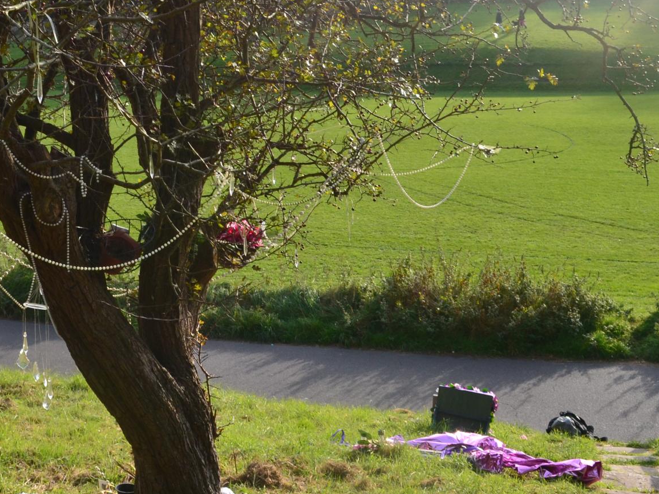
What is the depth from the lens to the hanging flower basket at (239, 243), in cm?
514.1
